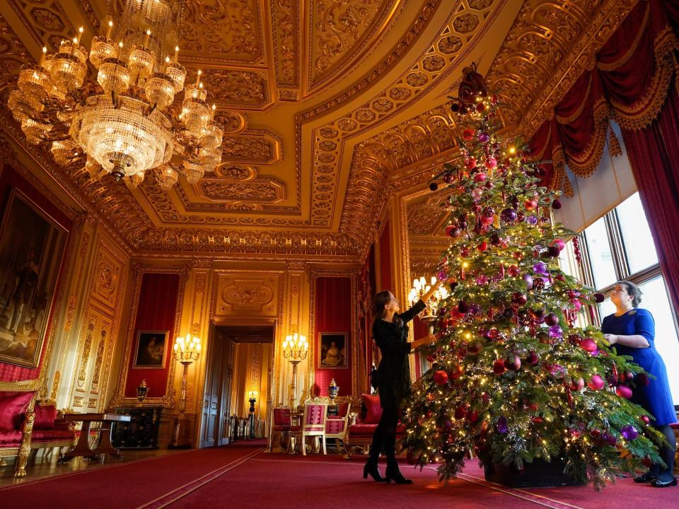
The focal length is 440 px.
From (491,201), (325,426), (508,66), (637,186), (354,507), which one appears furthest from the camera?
(325,426)

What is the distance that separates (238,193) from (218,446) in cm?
601

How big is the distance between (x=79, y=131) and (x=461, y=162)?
3.66 metres

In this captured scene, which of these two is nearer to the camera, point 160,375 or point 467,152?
point 467,152

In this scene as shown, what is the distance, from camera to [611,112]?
409 centimetres

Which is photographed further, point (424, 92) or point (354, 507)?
point (424, 92)

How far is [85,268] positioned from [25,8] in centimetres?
467

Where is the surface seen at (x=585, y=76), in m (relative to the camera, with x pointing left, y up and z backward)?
(-2.59, 1.87, -4.57)

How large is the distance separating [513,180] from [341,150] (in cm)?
449

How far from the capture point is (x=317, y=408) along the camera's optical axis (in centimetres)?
688

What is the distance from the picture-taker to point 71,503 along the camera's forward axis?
236cm

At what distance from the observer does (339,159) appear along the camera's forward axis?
764cm

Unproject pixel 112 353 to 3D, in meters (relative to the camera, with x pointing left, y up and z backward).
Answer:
(4.90, -2.12, -9.37)

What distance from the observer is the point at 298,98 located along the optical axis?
6301 millimetres

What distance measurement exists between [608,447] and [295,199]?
24.4ft

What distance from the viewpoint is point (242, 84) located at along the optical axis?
6102 millimetres

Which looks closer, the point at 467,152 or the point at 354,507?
the point at 354,507

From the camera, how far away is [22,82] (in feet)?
13.2

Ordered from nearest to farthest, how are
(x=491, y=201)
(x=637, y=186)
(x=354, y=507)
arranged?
(x=354, y=507) → (x=491, y=201) → (x=637, y=186)

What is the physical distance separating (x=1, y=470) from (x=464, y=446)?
15.3ft

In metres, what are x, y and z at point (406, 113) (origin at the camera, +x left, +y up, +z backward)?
(-1.00, 2.10, -6.48)

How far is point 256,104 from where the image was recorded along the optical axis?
6.45 meters

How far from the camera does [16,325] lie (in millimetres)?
6270
